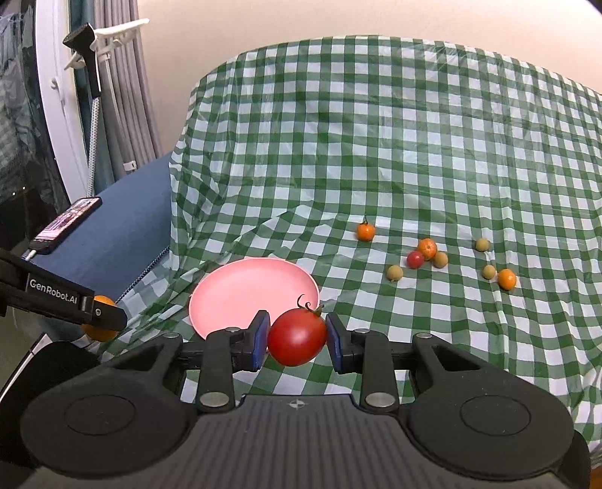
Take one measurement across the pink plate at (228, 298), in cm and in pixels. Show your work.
True span ≈ 19.9 cm
Opposite edges: (189, 306), (312, 278)
Apparent span = √((312 − 189)² + (306 − 278)²) = 126 px
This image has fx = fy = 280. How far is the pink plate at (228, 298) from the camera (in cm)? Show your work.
Depth = focal length × true span / apparent span = 280 × 19.9 / 126 = 44.2 cm
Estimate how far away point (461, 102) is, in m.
0.548
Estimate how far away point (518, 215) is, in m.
0.489
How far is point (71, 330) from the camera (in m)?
0.293
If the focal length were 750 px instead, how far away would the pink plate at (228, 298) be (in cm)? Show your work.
Depth = focal length × true span / apparent span = 750 × 19.9 / 126 = 118.5 cm
